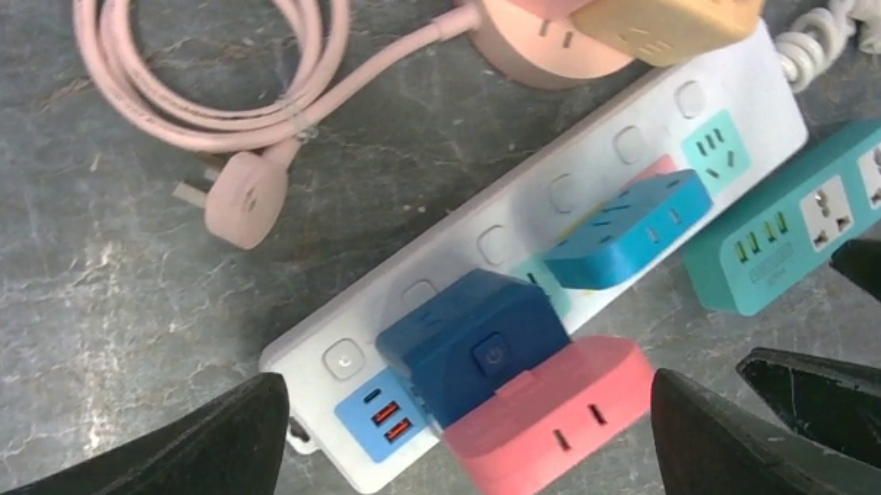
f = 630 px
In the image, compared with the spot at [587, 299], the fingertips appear lower.
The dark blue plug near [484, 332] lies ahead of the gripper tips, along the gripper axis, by 56 mm.
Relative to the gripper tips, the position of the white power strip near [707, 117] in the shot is higher.
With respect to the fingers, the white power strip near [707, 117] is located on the right.
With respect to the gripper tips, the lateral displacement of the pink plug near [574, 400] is 30 mm right.
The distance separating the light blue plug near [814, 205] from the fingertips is 288 mm.
